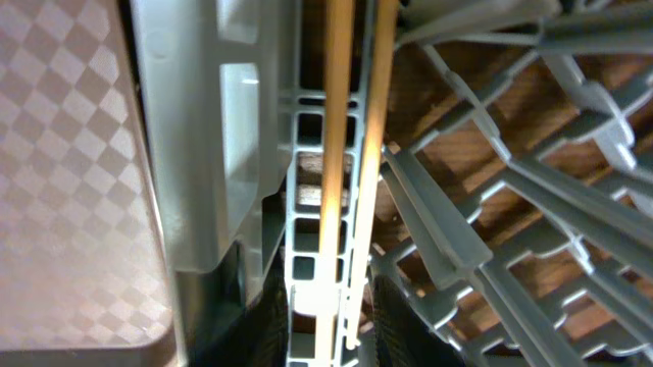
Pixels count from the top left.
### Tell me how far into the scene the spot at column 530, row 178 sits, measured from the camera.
About 13 cm from the camera.

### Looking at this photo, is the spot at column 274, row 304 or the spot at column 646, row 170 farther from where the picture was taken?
the spot at column 646, row 170

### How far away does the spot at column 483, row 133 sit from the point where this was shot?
Its depth is about 14 cm.

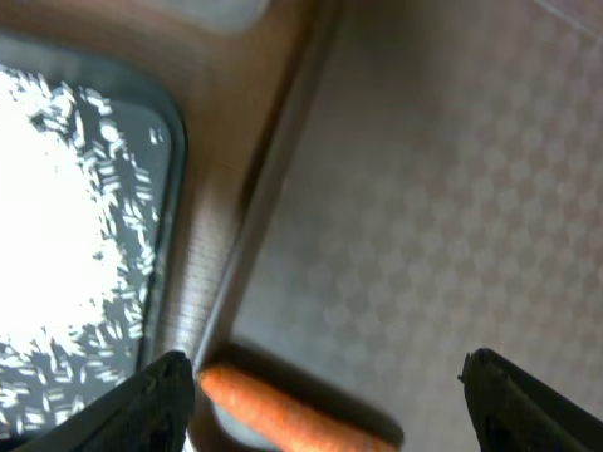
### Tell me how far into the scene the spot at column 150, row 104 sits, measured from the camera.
About 18 cm from the camera.

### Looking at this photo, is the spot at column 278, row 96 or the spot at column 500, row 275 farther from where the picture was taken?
the spot at column 500, row 275

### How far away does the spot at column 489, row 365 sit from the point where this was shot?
Its depth is about 8 cm.

